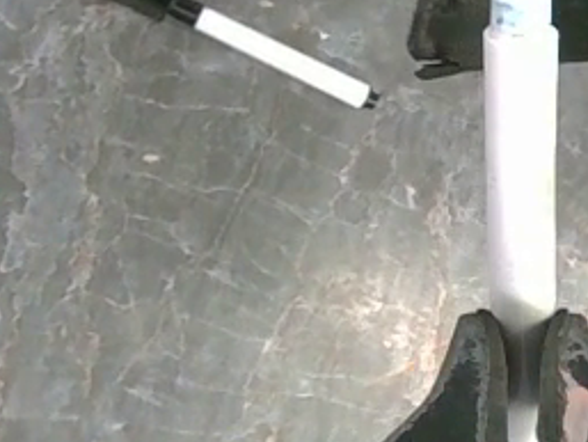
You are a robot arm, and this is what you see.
distance camera point (515, 344)
Answer in a sentence. -> Its depth is about 4.8 inches.
i need the depth for point (104, 49)
Tell me briefly. -> Roughly 14.5 inches from the viewpoint.
Give the depth of point (78, 321) relative to the camera. Answer in a sentence. -> I'd say 14.0 inches.
the depth at point (417, 312)? Tell me briefly. -> Depth: 15.0 inches.
